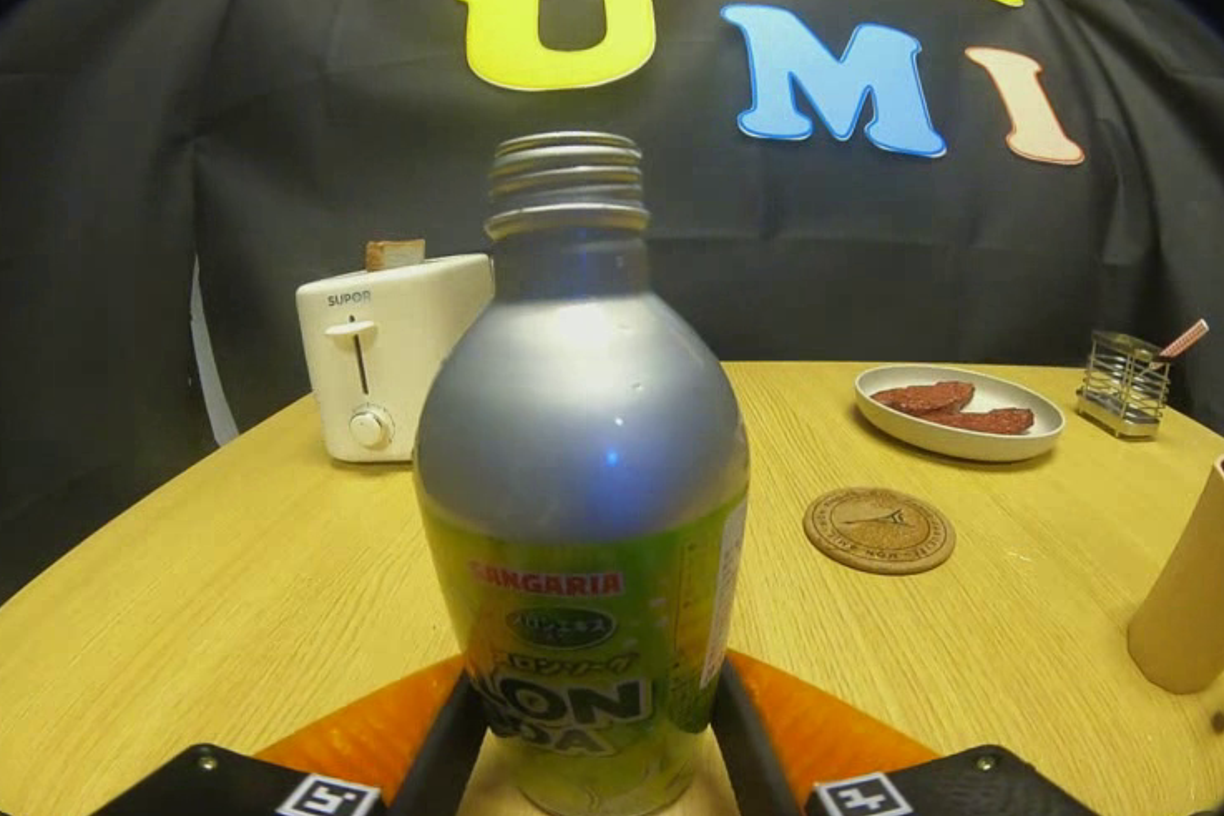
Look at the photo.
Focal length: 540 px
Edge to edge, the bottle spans 5.7 cm.
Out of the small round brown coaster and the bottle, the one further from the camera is the small round brown coaster.
